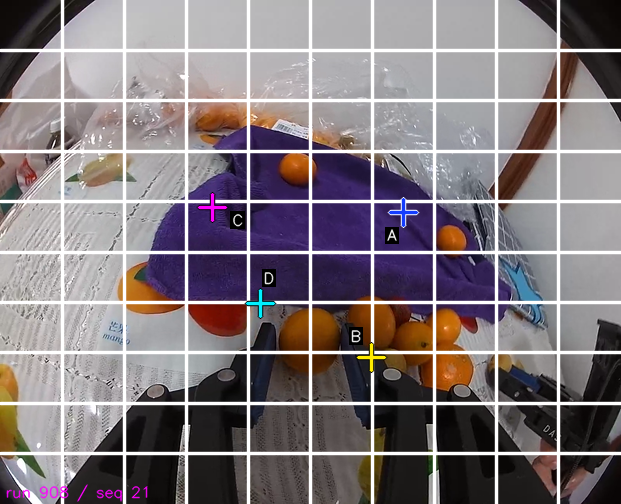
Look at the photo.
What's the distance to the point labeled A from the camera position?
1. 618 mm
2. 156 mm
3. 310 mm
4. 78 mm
3. 310 mm
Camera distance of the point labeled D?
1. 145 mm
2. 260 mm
1. 145 mm
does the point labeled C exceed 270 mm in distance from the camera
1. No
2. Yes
1. No
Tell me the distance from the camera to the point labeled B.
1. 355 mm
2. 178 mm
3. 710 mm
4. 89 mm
4. 89 mm
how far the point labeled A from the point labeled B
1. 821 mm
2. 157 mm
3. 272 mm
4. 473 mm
3. 272 mm
